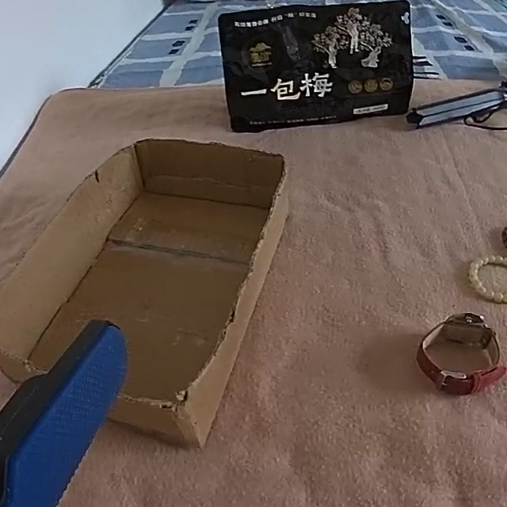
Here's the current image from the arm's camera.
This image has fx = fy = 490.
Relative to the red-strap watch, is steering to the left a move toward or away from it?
away from
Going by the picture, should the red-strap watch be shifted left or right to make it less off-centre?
left
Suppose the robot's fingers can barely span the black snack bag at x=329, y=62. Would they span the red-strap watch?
yes
